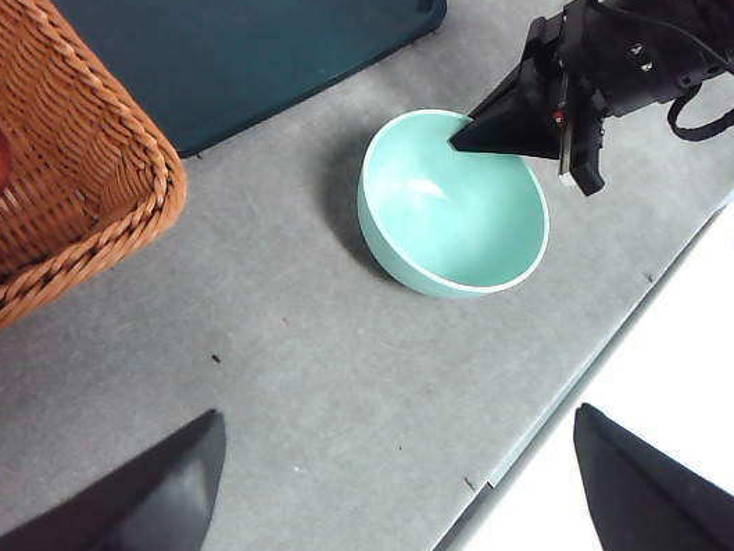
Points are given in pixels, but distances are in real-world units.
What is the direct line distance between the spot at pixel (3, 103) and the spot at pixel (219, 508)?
Around 23.8 centimetres.
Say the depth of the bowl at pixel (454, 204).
Close to 42.4 centimetres.
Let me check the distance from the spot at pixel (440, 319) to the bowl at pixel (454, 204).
8.3 centimetres
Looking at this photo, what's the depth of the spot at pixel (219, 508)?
I'd estimate 31.5 centimetres.
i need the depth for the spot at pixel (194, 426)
Close to 11.4 centimetres.
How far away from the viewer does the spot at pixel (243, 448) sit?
Close to 32.8 centimetres.
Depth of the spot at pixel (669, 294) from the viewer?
The depth is 46.6 centimetres.
